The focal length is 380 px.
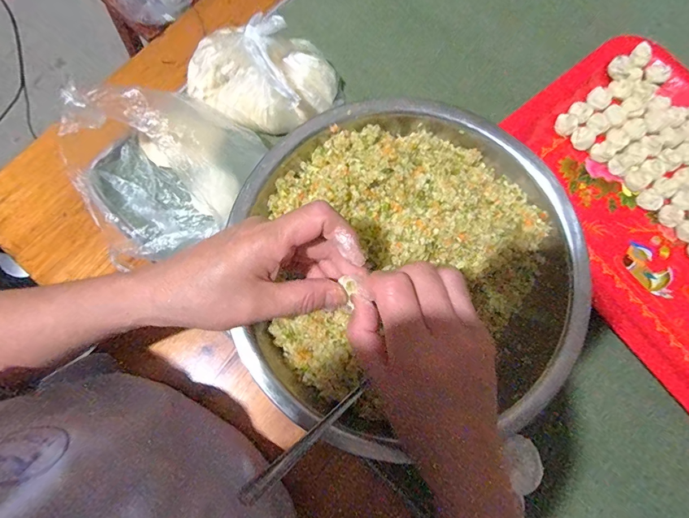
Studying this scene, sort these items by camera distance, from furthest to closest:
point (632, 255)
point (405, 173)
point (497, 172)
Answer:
point (632, 255)
point (497, 172)
point (405, 173)

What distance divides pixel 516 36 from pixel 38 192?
550mm

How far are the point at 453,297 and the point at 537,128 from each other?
0.953 feet

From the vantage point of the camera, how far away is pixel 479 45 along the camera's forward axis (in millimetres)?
433

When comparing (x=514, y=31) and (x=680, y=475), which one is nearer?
(x=680, y=475)

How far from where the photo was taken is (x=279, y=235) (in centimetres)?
21.4

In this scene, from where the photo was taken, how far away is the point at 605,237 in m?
0.389

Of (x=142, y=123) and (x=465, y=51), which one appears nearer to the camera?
(x=142, y=123)

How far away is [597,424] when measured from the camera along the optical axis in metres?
0.347

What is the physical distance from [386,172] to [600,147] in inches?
10.64

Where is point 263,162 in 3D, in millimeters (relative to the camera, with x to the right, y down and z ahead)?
(-67, -80, 312)

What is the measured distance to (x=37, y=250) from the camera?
37.9 centimetres

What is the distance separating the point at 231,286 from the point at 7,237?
32.3 centimetres

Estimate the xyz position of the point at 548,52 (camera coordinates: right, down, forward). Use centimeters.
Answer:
(22.9, -23.3, 42.3)

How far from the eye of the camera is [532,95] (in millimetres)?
403

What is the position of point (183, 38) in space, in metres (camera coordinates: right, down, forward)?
(-0.186, -0.253, 0.432)

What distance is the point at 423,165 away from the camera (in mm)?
315

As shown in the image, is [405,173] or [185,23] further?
[185,23]

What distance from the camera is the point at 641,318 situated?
0.369 meters

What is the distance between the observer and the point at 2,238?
0.378m

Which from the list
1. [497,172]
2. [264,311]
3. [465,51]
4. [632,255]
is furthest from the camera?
[465,51]

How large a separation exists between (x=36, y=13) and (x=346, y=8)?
5.442 feet

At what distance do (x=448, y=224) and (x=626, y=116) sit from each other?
0.285 meters
